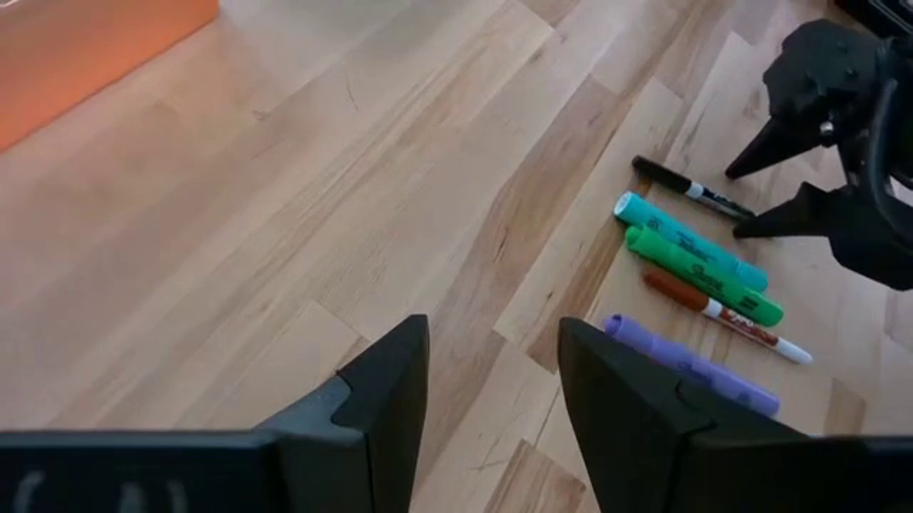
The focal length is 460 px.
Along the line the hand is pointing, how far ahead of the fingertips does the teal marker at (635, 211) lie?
20.9 cm.
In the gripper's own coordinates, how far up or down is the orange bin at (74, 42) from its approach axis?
7.8 cm up.
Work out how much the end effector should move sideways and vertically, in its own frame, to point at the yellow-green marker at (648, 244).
11.4 cm right, then 3.9 cm down.
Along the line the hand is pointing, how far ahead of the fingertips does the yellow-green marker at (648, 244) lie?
19.5 cm.
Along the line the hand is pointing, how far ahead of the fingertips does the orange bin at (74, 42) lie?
13.7 cm.
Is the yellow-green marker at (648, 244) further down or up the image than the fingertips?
Up.
